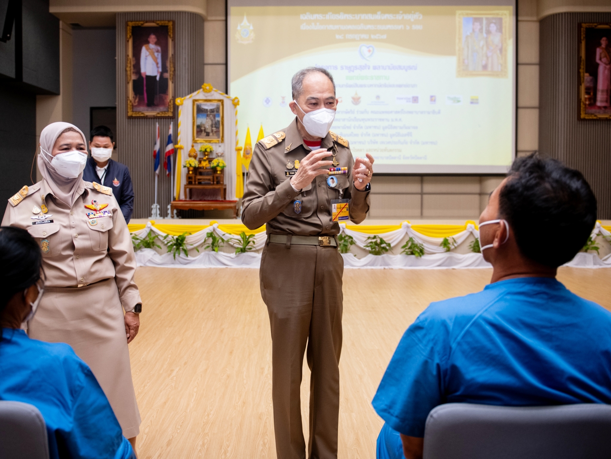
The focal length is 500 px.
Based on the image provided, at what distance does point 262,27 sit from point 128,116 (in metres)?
3.15

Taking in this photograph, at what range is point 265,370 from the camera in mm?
3182

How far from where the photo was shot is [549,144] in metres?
9.93

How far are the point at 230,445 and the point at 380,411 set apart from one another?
1438mm

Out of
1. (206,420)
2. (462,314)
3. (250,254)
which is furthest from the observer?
(250,254)

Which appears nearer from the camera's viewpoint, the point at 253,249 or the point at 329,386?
the point at 329,386

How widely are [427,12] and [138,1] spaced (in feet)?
18.5

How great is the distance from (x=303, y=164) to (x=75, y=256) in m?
0.87

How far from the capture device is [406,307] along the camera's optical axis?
4797 millimetres

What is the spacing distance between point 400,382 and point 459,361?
5.3 inches

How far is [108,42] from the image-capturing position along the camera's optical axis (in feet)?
34.7

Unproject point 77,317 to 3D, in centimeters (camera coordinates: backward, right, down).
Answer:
(-174, -80, 31)

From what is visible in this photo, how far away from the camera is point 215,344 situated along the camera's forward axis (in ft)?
12.1

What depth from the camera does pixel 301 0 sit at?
31.9 feet

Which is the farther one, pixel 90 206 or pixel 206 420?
pixel 206 420

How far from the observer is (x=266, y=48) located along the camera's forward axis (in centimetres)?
980

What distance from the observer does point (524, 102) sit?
1019cm

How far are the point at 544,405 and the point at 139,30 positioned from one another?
10.4m

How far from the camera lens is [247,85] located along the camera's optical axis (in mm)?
9844

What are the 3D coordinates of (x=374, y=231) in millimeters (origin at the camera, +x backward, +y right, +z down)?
(-7181, 981, 34)

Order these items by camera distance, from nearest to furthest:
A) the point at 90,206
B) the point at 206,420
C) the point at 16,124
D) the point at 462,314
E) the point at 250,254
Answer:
the point at 462,314, the point at 90,206, the point at 206,420, the point at 250,254, the point at 16,124

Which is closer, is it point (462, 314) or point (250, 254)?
point (462, 314)

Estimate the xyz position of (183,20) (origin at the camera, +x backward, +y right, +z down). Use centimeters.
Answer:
(-960, -235, -401)
